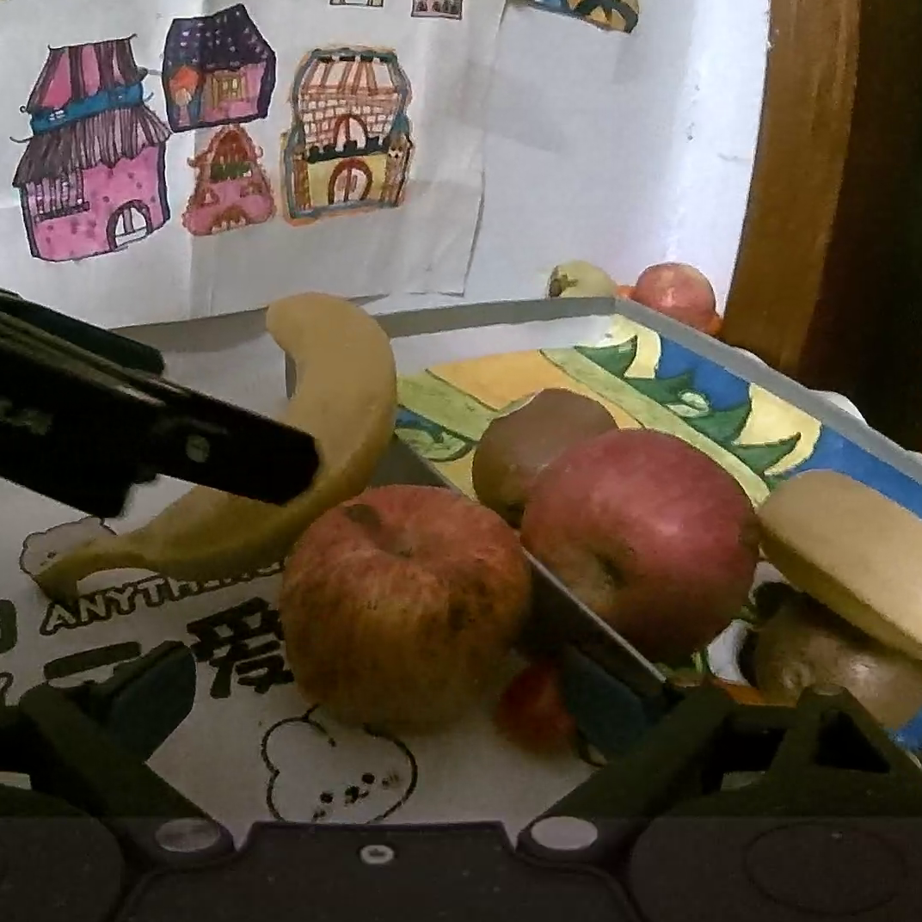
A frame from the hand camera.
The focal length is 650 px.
1. Would a robot be mistaken if it reported that the red apple seen at (405, 594) appears right of the banana seen at (209, 532) in the camera image?
No
2. If you walked around to the far side and faced the camera, would the red apple seen at (405, 594) be on your right or left relative to the banana seen at (209, 532)?
Left
3. If you ran a tape measure from the lens to each object, which of the kiwi seen at (525, 439) or the red apple seen at (405, 594) would give the larger reading?
The kiwi
4. Making a collage where they overlap and the real depth order is kept, which of the red apple seen at (405, 594) or the kiwi seen at (525, 439) goes behind?
The kiwi
